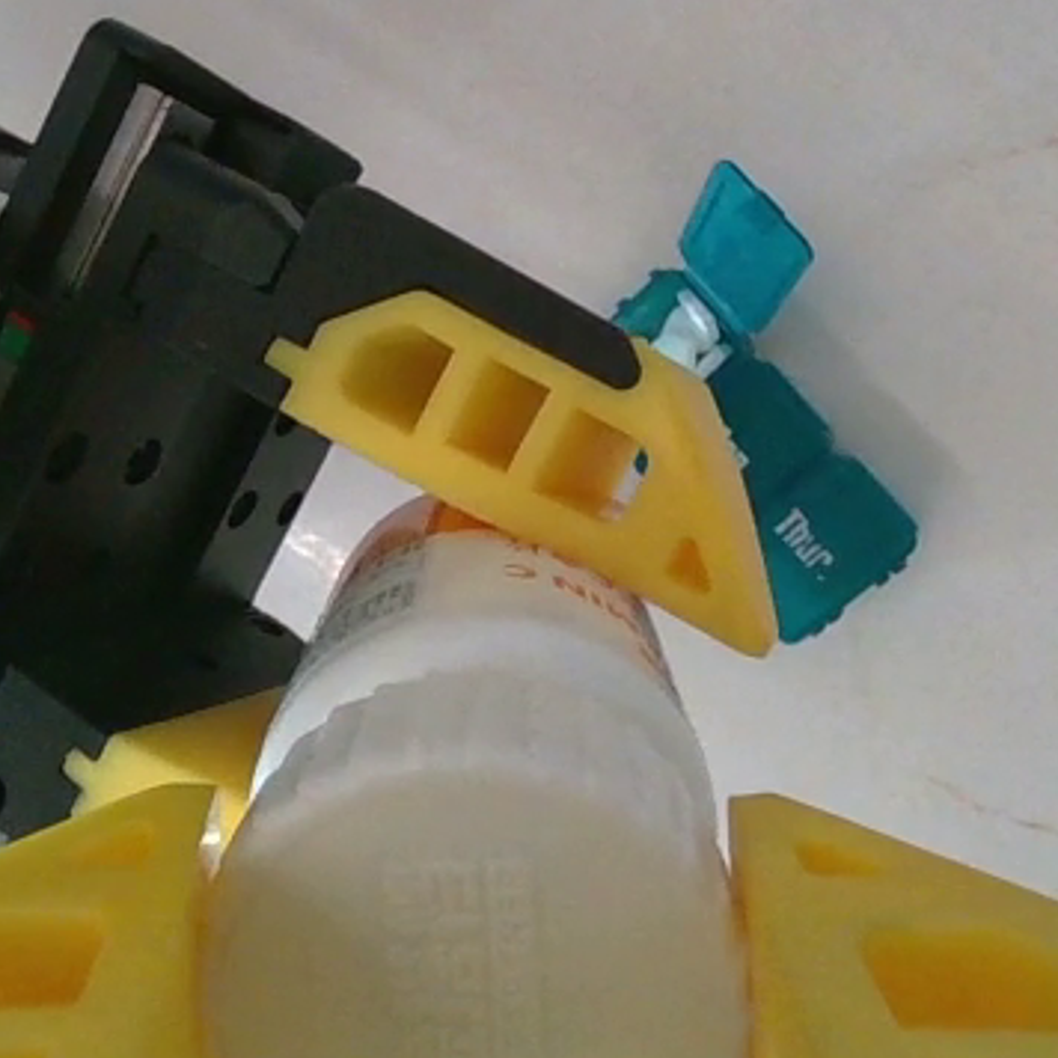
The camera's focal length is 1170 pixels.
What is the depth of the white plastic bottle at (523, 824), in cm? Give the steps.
Actual span ~ 3.3 cm
Endpoints: (242, 824), (714, 824)
Apparent span = 714 - 242 = 472 px
Distance = focal length * actual span / apparent span = 1170 * 3.3 / 472 = 8.2 cm
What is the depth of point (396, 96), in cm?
32.0
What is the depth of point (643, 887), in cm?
7.7
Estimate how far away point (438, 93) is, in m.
0.315
